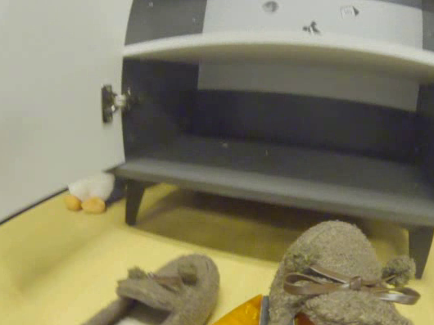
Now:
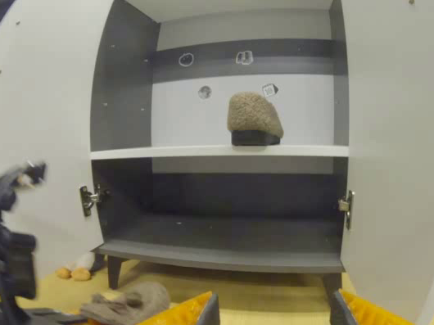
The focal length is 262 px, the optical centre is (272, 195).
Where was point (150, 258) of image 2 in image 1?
[186, 182]
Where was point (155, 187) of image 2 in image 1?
[199, 108]
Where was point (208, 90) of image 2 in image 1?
[274, 5]
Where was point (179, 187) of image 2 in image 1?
[228, 109]
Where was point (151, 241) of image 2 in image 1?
[189, 162]
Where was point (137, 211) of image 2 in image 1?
[174, 130]
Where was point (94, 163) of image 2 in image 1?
[127, 61]
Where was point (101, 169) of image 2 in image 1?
[134, 72]
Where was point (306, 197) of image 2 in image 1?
[384, 134]
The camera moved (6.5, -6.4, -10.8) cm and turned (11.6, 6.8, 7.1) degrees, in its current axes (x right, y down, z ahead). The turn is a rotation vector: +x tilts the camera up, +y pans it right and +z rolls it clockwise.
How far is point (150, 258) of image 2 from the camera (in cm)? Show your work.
Same point in image 1: (186, 182)
Lens distortion: too large to triangulate
Depth ≈ 40.4 cm
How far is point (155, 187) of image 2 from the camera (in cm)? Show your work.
Same point in image 1: (199, 108)
Lens distortion: too large to triangulate
Depth ≈ 68.3 cm
